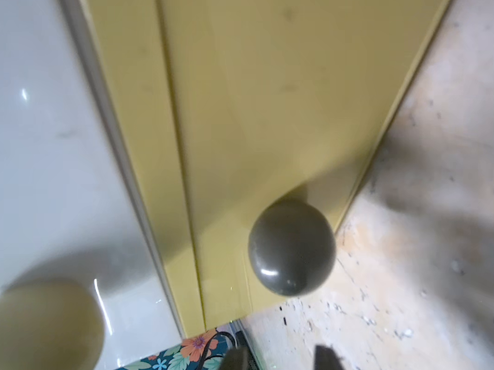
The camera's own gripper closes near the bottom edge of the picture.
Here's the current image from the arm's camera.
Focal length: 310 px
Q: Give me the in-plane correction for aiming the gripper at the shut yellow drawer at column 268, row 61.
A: left: 0.0 inches; up: 3.2 inches
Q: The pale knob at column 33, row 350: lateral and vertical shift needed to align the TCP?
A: left: 2.1 inches; up: 1.0 inches
